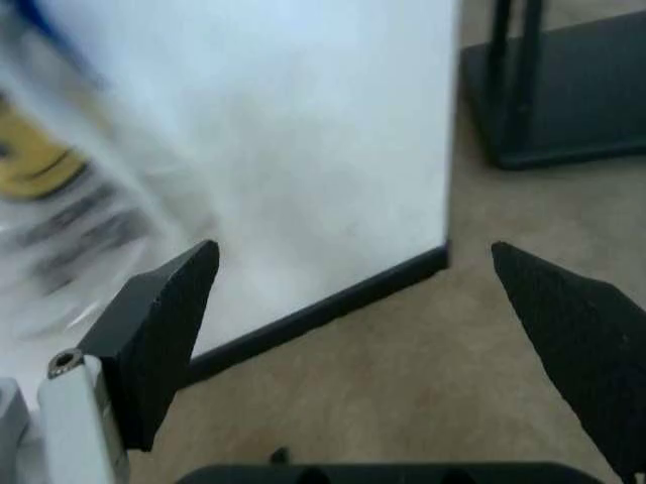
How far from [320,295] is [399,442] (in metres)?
0.23

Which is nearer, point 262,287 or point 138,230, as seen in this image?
point 138,230

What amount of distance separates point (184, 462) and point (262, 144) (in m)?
0.43

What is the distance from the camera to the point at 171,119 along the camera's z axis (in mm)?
386

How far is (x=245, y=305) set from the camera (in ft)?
1.88

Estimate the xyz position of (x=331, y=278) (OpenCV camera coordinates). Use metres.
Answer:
(0.021, 0.048, 0.594)

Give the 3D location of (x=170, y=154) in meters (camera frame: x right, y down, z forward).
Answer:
(-0.179, -0.080, 0.392)

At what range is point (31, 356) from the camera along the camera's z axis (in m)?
0.50

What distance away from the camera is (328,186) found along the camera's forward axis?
0.49m

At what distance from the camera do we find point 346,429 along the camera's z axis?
1.756ft

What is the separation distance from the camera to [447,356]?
558 mm

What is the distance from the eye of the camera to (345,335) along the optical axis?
62.6 cm

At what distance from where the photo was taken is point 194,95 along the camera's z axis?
0.38 m

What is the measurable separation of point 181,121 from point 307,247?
23.9cm

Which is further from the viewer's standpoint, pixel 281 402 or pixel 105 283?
pixel 281 402

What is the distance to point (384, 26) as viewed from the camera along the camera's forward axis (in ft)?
1.30

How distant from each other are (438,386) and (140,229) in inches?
18.99

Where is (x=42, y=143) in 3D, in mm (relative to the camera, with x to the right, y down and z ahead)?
(-299, -81, 350)

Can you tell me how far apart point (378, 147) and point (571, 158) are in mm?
501

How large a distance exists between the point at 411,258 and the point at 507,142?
1.080 feet

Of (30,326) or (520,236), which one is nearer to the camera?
(30,326)
